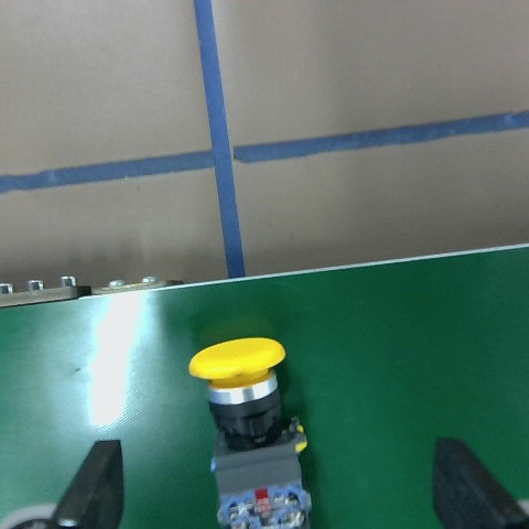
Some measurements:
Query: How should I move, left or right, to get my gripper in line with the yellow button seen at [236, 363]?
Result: Pretty sure it's left.
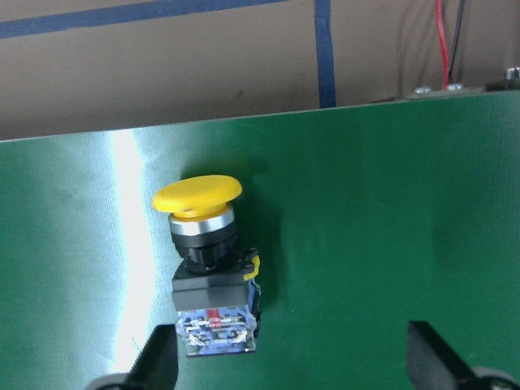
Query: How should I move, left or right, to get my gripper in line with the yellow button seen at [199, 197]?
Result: Pretty sure it's left.
